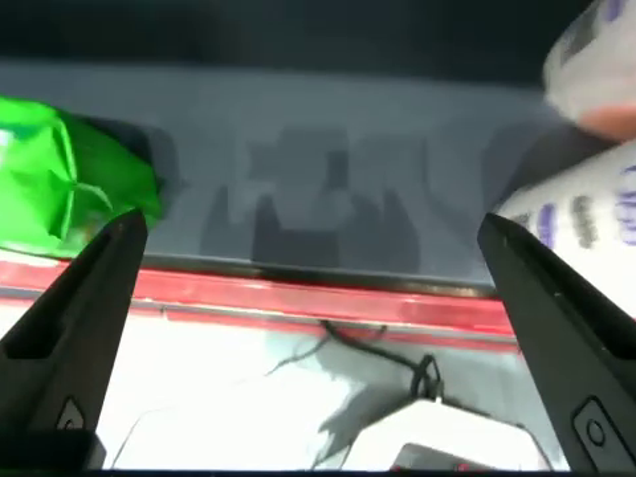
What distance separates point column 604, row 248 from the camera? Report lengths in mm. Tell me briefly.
That's 176 millimetres.
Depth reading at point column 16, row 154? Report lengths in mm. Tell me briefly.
Somewhere near 173 millimetres.
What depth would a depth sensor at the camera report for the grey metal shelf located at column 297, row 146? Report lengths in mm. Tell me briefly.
It's 287 millimetres away.
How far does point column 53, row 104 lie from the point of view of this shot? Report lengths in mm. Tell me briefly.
It's 286 millimetres away.
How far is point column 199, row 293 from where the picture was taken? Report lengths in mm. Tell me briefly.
Looks like 275 millimetres.
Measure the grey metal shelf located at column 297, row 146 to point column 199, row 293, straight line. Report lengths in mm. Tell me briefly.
Looks like 114 millimetres.
